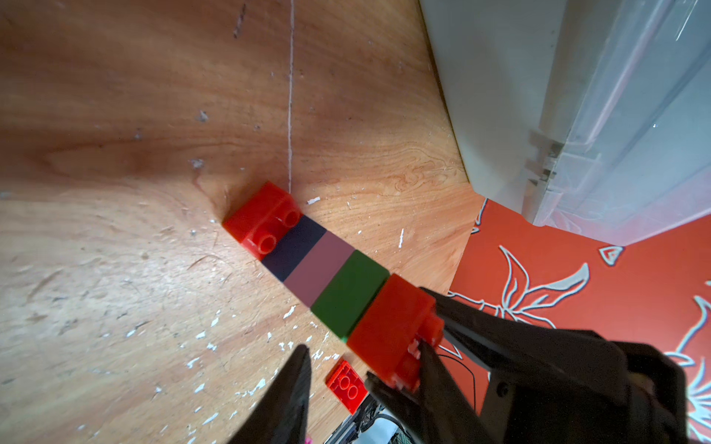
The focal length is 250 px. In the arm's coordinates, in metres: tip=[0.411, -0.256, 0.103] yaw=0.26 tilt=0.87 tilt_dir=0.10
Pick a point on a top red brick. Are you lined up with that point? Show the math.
Top red brick: pixel (388, 326)
Where the gripper would land, going straight down: (353, 349)
Error right in the image ≈ 0.011 m
Error up in the image ≈ 0.010 m
Image right, in the arm's axes = (cos(yaw), sin(yaw)) = (cos(0.26), sin(0.26)) = (0.966, 0.257)
Image up, in the arm's axes = (-sin(yaw), cos(yaw)) = (-0.257, 0.966)
Move = error right × image right + error up × image up = 0.011 × (0.966, 0.257) + 0.010 × (-0.257, 0.966) = (0.008, 0.012) m
Goal = tip + move = (0.411, -0.256) + (0.008, 0.012) = (0.419, -0.244) m
Length of the move = √(0.008² + 0.012²) = 0.014 m
Lined up (within 0.02 m)? 0.014 < 0.02, so yes
